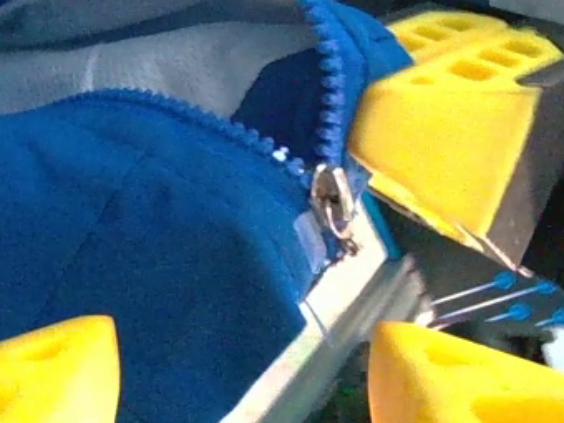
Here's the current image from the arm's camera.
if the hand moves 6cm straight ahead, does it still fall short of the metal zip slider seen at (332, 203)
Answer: no
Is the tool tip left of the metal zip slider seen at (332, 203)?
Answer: yes
